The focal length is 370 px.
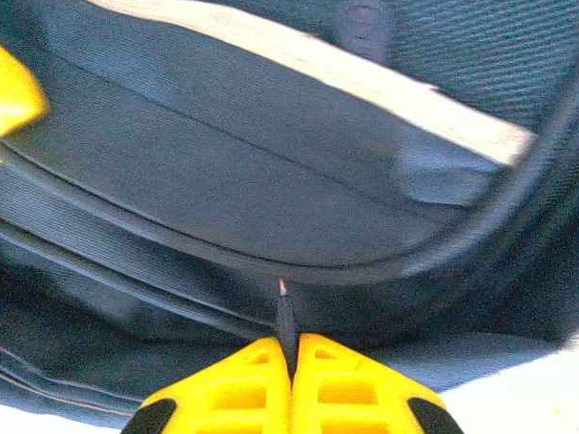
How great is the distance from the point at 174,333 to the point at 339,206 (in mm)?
73

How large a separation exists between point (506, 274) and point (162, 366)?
0.111 meters

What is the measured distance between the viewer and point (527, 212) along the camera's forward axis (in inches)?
4.03

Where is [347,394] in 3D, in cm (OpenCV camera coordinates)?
(1.1, 3.5, 7.3)

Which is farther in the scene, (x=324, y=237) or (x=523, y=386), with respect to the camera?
(x=523, y=386)

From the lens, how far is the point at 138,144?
106 millimetres

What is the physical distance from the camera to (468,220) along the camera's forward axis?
0.325ft

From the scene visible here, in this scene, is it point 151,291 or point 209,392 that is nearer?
point 209,392

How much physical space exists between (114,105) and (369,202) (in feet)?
0.255

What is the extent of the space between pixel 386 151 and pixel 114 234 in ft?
0.276

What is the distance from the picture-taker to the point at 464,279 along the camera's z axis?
109mm

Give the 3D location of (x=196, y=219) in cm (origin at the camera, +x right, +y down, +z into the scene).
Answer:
(-2.7, 0.1, 10.6)

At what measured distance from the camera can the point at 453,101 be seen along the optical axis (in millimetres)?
95

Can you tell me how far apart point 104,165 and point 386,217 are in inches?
3.21

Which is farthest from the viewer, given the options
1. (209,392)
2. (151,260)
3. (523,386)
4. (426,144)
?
(523,386)

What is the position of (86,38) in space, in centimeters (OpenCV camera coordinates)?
(-5.8, -5.1, 10.5)

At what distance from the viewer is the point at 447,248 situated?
100 millimetres

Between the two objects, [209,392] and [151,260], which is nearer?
[209,392]

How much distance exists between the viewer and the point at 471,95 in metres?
0.095

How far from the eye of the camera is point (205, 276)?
11.7 centimetres

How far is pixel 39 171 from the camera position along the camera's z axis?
0.108m

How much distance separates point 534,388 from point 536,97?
135mm

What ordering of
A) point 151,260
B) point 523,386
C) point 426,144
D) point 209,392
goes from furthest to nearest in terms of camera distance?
point 523,386, point 151,260, point 426,144, point 209,392
